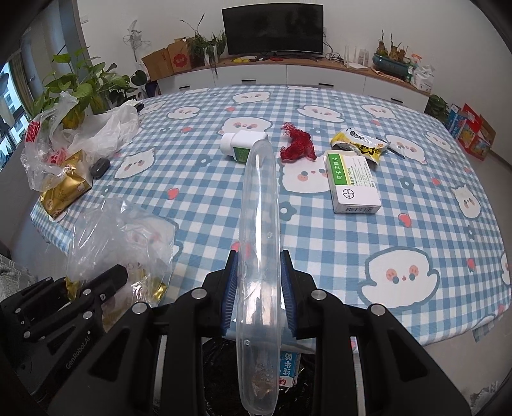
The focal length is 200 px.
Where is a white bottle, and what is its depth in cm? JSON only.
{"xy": [235, 145], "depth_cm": 27.5}
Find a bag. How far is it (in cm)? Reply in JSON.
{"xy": [148, 259], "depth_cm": 13.6}
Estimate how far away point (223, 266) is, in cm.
20.9
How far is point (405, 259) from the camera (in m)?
0.19
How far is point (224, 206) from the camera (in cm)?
25.6
